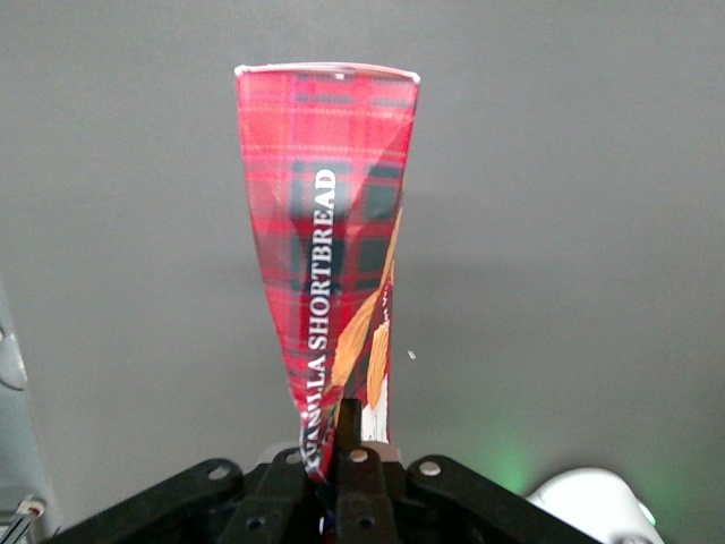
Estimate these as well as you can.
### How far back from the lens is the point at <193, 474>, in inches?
It's about 4.3 inches away.

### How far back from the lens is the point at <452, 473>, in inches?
It's about 4.2 inches away.

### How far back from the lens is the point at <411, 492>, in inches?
It's about 4.2 inches away.

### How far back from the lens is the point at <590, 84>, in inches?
It's about 16.2 inches away.

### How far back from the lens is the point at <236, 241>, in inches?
It's about 17.6 inches away.

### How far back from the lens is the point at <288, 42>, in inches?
It's about 15.3 inches away.

